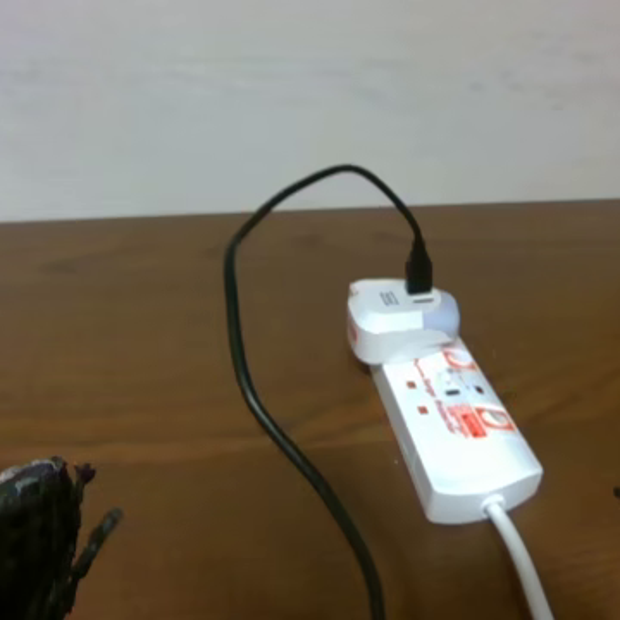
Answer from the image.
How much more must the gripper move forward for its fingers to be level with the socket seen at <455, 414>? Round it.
Around 19 cm

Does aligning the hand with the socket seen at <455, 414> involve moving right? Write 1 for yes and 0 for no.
1

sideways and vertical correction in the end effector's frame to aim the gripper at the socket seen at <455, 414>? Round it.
6 cm right; 11 cm down

